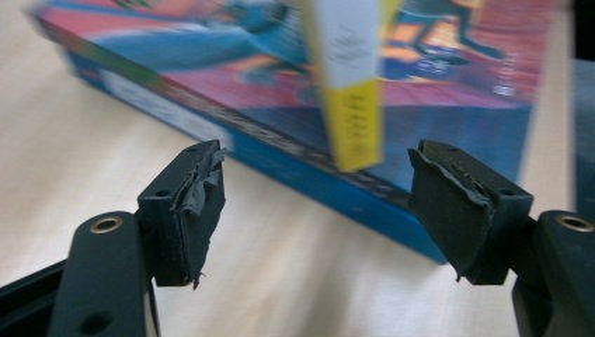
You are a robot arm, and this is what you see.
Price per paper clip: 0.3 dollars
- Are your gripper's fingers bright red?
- No, they're black
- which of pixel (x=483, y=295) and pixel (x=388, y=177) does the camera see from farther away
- My answer is pixel (x=483, y=295).
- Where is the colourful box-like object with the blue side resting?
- It is lying on a light wood-look surface.
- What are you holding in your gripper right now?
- Nothing
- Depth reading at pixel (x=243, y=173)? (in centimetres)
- I'd estimate 16.7 centimeters.
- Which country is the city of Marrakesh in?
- Marrakesh is in Morocco.
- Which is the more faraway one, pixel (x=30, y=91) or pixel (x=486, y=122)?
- The more distant is pixel (x=30, y=91).
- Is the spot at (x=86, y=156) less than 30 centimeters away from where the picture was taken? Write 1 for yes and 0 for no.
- 1
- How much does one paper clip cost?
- 0.3 dollars
